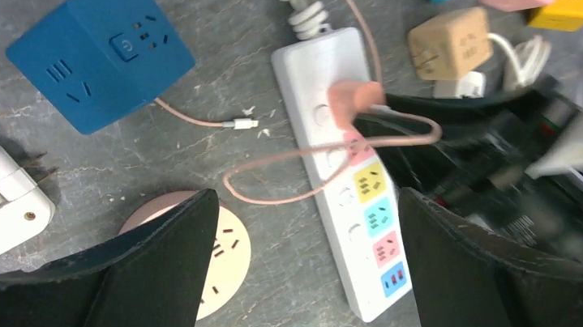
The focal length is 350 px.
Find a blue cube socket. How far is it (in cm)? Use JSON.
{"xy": [100, 50], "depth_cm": 17.1}
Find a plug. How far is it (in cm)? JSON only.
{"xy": [353, 101], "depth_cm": 27.2}
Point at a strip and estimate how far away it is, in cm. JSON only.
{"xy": [319, 62], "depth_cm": 29.2}
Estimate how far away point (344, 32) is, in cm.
29.9
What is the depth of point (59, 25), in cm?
16.7
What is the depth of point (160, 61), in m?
0.201
